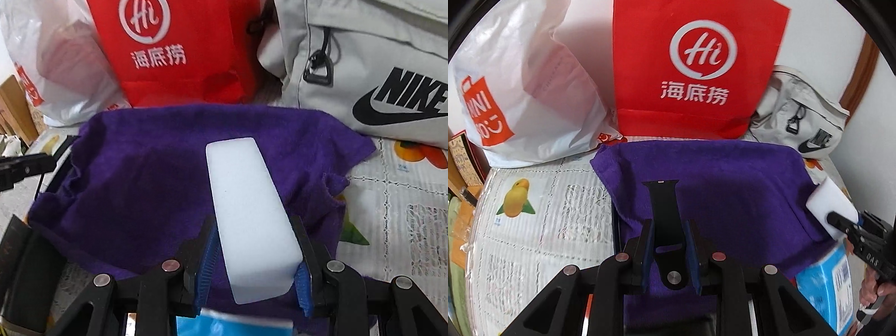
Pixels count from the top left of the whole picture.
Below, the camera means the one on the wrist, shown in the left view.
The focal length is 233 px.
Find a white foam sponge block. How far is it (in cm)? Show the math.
Pixel: (252, 208)
Opposite edges: (217, 226), (286, 211)
Apparent size = sqrt((286 - 217)^2 + (226 - 211)^2) = 71 px
True size ≈ 3.1 cm
Depth = focal length * true size / apparent size = 233 * 3.1 / 71 = 10.2 cm
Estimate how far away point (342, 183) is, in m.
0.18
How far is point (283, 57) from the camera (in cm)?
25.9
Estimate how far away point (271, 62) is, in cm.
26.6
